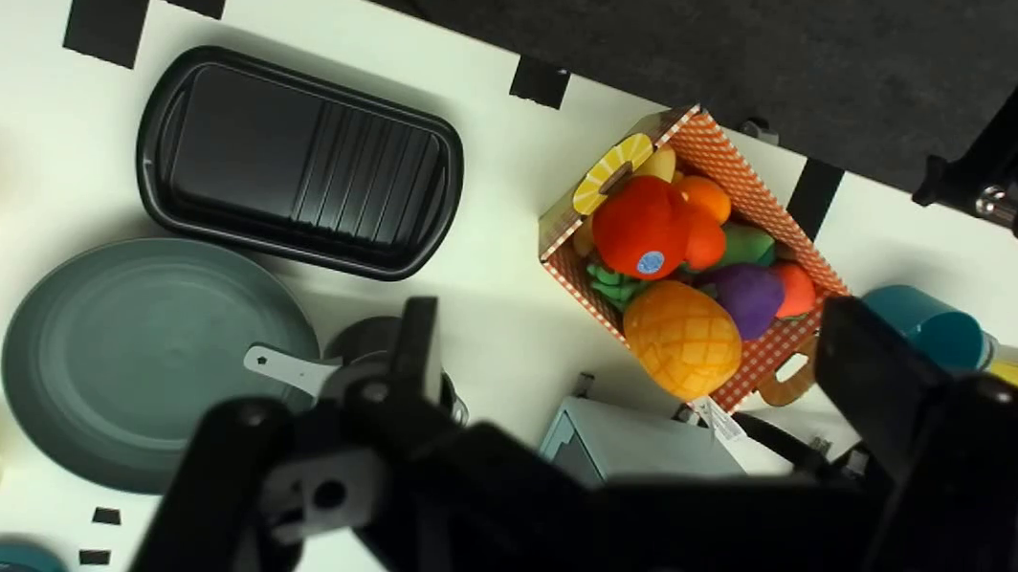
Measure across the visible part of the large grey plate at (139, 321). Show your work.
Physical span ≈ 24.2 cm
Opposite edges: (24, 430), (277, 282)
Apparent span = sqrt((277 - 24)^2 + (430 - 282)^2) = 293 px
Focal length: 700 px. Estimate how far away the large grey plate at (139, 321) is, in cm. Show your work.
Distance = focal length * physical span / apparent span = 700 * 24.2 / 293 = 57.8 cm
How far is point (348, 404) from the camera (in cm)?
11.2
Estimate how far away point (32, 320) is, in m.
0.573
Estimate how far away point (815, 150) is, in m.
1.738
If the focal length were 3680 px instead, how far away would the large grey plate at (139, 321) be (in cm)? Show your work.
Distance = focal length * physical span / apparent span = 3680 * 24.2 / 293 = 303.9 cm
